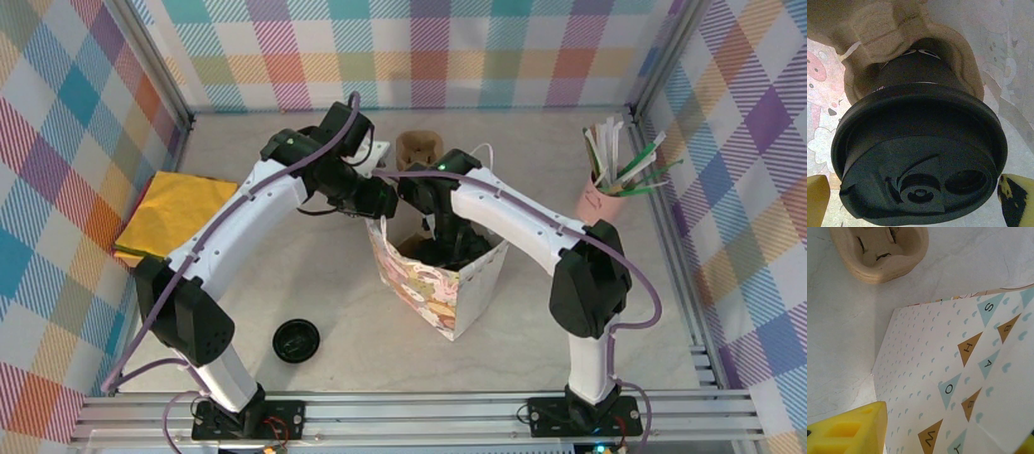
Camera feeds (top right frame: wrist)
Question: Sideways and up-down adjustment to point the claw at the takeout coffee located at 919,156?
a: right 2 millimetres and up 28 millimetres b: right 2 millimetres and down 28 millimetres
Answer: a

